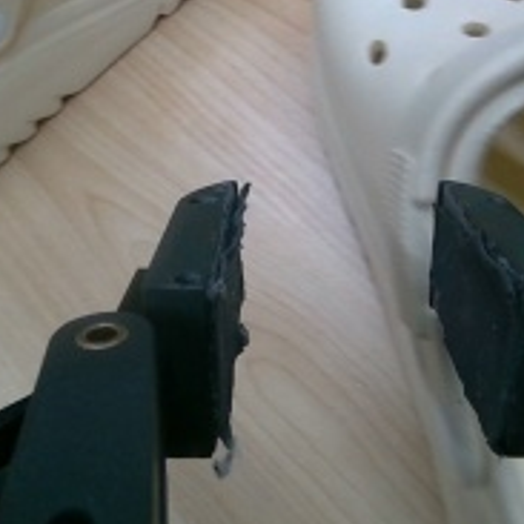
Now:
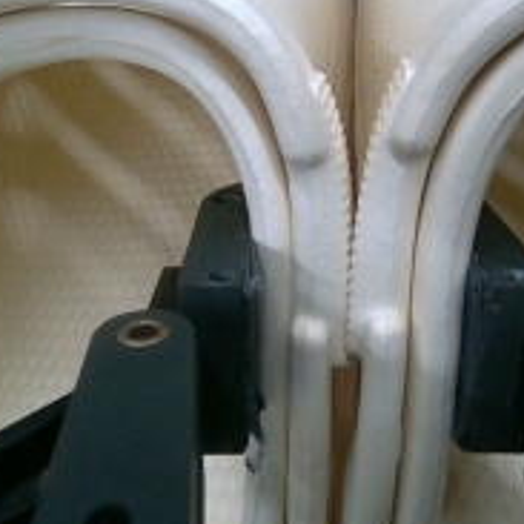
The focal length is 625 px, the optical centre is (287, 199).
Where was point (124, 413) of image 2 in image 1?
on the gripper
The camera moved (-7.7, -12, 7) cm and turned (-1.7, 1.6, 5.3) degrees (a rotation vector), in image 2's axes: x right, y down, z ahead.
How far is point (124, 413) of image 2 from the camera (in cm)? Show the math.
Match in image 1: it moves with the camera, so can't triangulate
Depth by eye: about 5.9 cm
